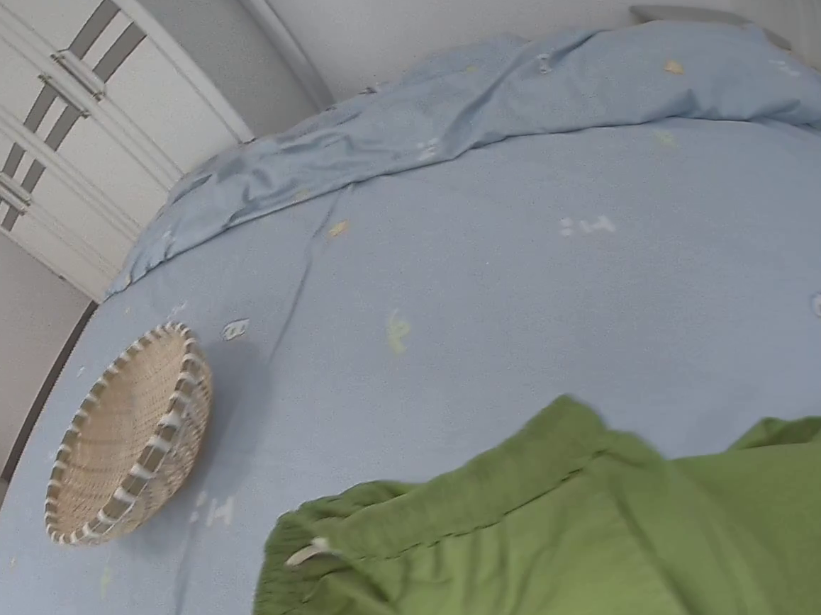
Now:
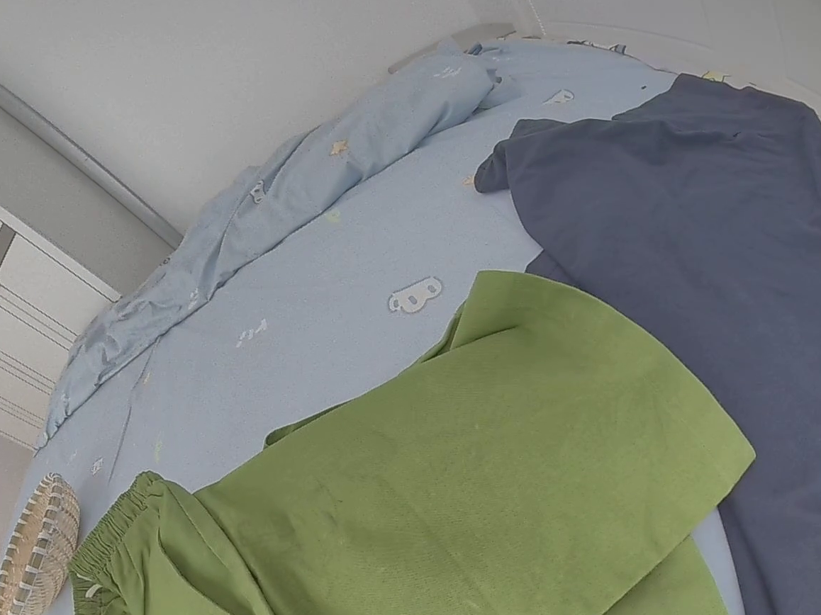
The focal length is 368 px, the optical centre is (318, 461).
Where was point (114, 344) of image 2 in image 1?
[266, 181]
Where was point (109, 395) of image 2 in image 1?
[250, 241]
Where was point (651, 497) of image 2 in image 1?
out of view
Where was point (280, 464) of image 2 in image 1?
[795, 482]
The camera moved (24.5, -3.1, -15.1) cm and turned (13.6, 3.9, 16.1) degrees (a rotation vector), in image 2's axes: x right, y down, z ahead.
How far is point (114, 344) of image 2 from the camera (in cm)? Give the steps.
In image 1: (266, 181)
Lens distortion: too large to triangulate
Estimated depth ≈ 81.1 cm
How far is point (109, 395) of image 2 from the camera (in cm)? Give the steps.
In image 1: (250, 241)
Lens distortion: too large to triangulate
Estimated depth ≈ 77.3 cm
